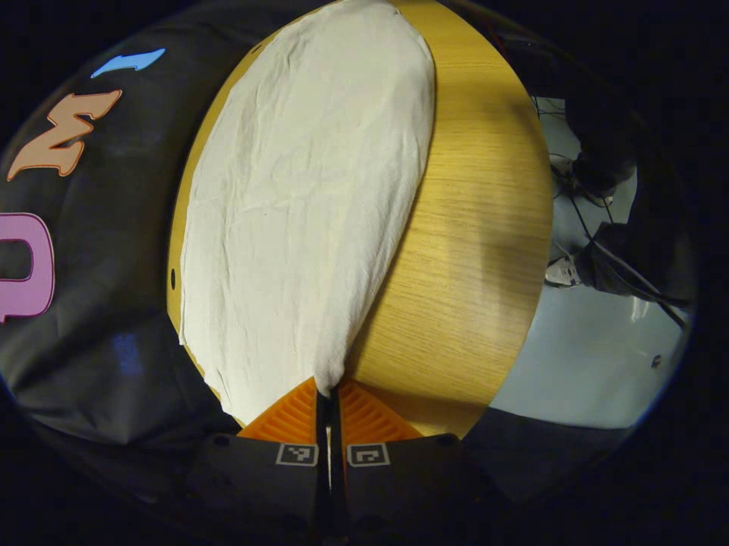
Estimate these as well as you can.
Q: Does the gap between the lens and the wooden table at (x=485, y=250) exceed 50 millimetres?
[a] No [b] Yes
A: [b]
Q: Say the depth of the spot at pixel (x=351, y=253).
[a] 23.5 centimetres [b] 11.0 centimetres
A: [b]
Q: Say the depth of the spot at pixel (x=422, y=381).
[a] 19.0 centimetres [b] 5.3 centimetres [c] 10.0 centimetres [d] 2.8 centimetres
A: [c]
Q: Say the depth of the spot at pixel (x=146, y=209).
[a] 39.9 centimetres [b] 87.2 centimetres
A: [a]
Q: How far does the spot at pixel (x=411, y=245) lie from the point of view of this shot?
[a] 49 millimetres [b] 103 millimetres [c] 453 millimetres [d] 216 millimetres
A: [b]
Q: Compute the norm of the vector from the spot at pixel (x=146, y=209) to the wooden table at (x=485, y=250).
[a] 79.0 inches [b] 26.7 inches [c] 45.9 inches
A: [b]
